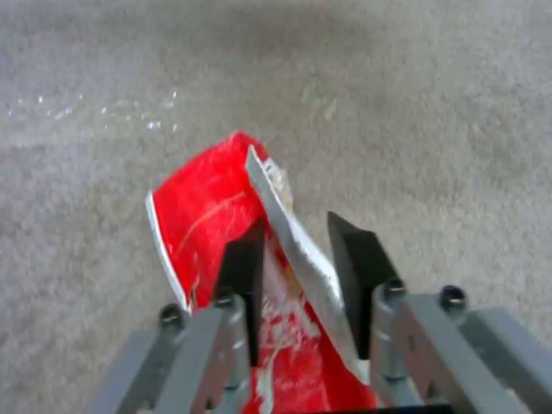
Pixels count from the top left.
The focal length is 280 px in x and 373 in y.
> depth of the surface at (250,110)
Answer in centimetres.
23.7
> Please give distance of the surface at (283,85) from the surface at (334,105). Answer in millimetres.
48
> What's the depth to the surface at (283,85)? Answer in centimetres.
25.5
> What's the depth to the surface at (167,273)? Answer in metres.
0.164
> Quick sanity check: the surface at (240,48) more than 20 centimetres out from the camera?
yes
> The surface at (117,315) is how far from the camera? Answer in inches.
6.1
